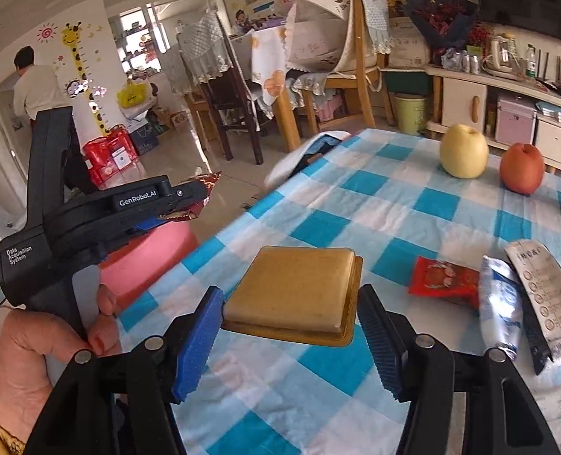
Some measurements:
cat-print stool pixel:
Cat-print stool not found
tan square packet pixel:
[298, 292]
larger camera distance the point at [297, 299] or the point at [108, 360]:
The point at [297, 299]
